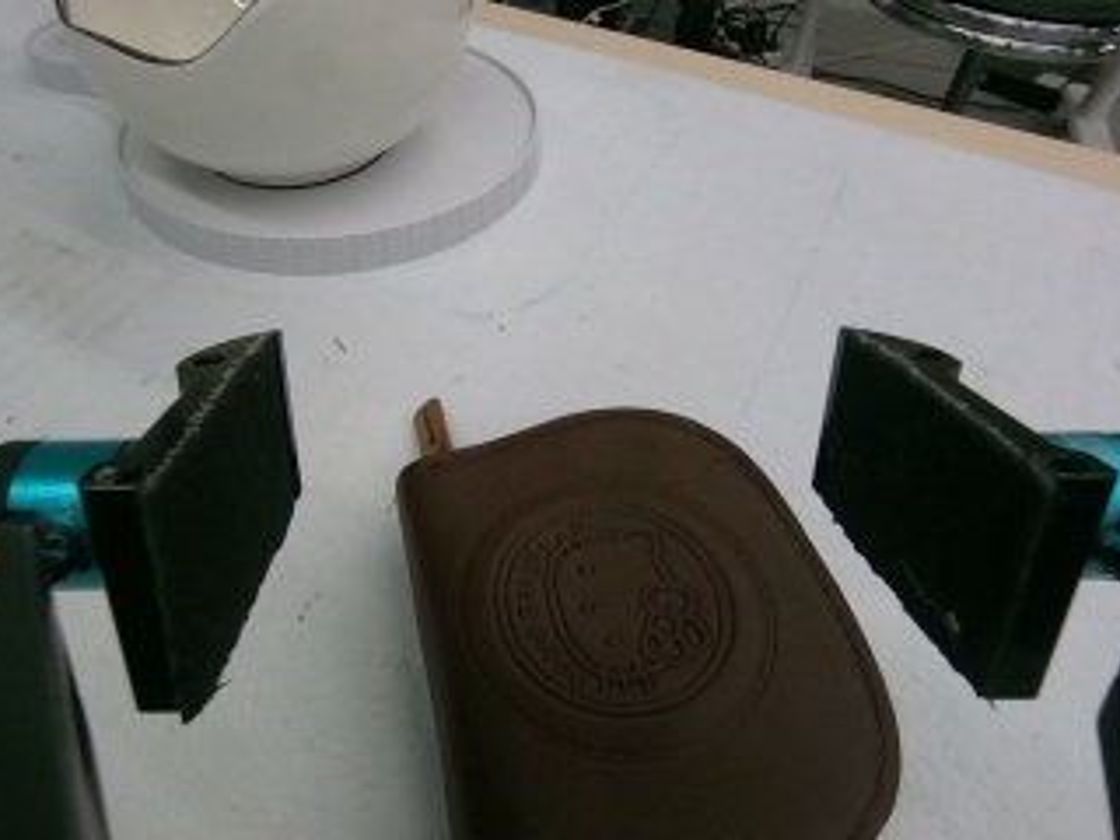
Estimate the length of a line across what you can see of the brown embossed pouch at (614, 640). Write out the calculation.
True span: about 8.2 cm
Opposite edges: (430, 667), (846, 607)
Span in the image = sqrt((846 - 430)^2 + (667 - 607)^2) = 420 px
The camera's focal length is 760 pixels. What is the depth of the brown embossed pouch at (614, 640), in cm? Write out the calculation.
Depth = focal length * true span / span in the image = 760 * 8.2 / 420 = 14.8 cm
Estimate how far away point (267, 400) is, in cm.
11.0
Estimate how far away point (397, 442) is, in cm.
21.0
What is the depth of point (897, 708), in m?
0.162
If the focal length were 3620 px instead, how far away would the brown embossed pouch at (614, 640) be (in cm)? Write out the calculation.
Depth = focal length * true span / span in the image = 3620 * 8.2 / 420 = 70.7 cm
